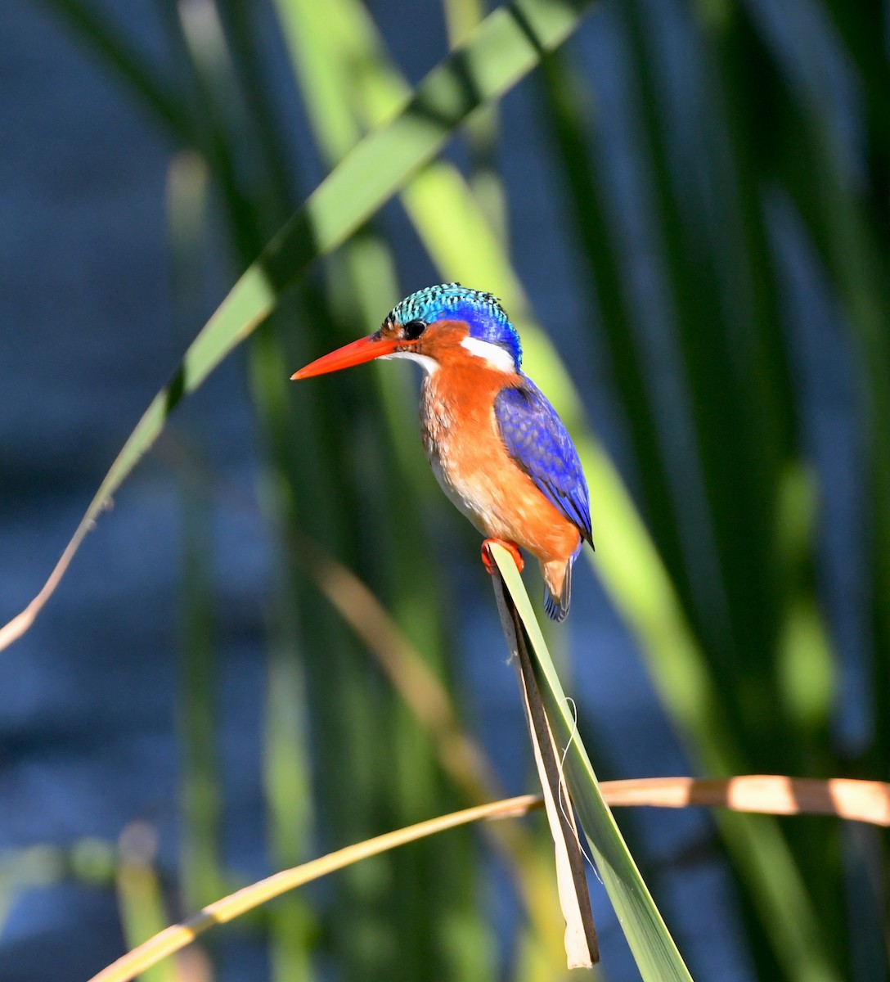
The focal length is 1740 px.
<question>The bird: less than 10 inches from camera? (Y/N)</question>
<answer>N</answer>
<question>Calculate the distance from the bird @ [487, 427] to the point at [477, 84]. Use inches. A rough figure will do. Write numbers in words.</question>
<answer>four inches</answer>
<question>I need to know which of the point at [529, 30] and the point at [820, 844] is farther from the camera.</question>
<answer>the point at [820, 844]</answer>
